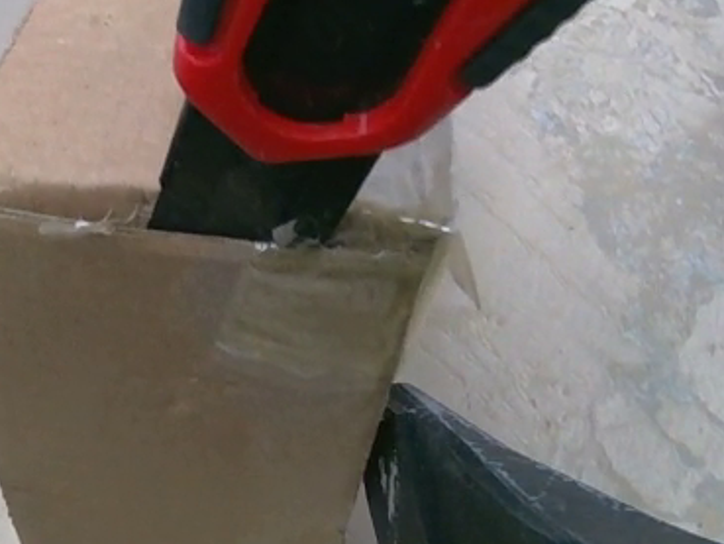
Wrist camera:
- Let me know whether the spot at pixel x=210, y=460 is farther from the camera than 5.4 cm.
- yes
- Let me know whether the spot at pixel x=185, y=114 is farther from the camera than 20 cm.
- no
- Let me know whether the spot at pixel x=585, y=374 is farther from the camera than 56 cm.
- no
